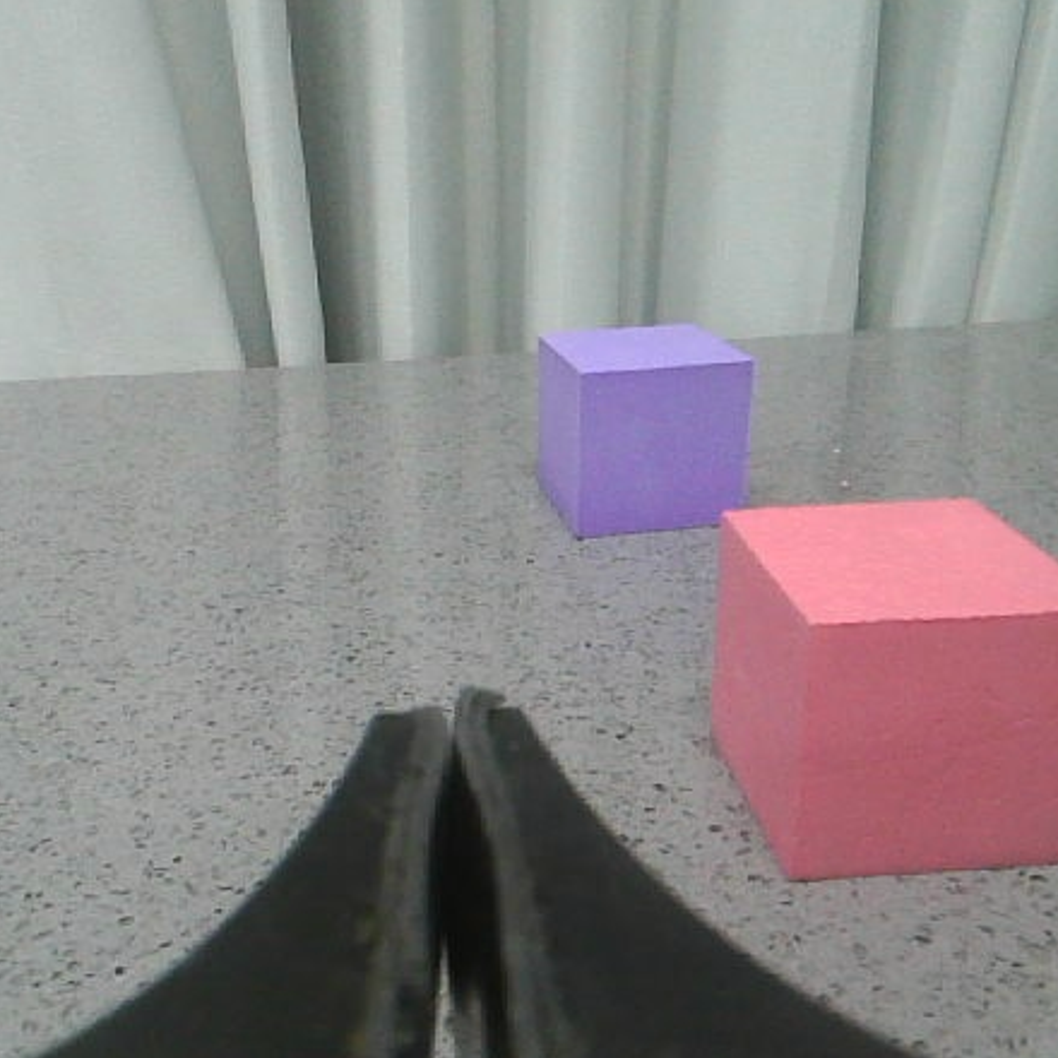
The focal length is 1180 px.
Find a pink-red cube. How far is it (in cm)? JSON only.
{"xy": [914, 662], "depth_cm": 22.5}
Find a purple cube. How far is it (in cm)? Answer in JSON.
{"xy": [643, 405], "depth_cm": 39.6}
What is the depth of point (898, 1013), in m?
0.209
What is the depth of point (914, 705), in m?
0.228
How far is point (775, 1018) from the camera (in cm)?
6.6
